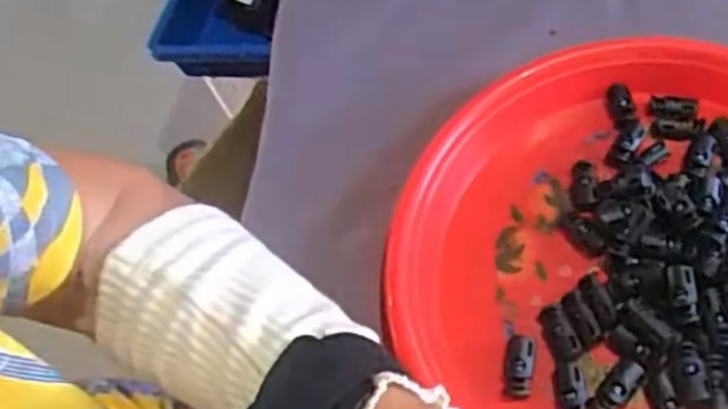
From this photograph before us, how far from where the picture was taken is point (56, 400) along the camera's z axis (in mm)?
310

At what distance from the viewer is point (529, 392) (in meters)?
0.36

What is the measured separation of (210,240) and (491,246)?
0.15 m

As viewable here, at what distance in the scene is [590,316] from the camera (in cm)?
35.8

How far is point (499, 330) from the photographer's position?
0.38m

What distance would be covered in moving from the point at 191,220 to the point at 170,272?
0.097 feet

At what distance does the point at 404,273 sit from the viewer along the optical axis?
394mm

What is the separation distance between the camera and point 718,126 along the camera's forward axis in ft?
1.29

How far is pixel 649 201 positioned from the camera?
37.0 centimetres

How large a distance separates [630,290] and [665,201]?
48 mm

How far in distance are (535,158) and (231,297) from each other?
19.4 cm

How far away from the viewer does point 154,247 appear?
1.035ft

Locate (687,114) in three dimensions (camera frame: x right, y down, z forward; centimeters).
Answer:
(18.0, -4.9, 40.4)

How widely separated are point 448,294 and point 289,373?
0.445ft

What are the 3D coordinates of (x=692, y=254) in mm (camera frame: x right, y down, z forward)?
(157, 25, 353)

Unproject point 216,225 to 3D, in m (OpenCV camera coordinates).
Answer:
(-0.056, 0.007, 0.332)

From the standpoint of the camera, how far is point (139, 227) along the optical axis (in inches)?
12.64
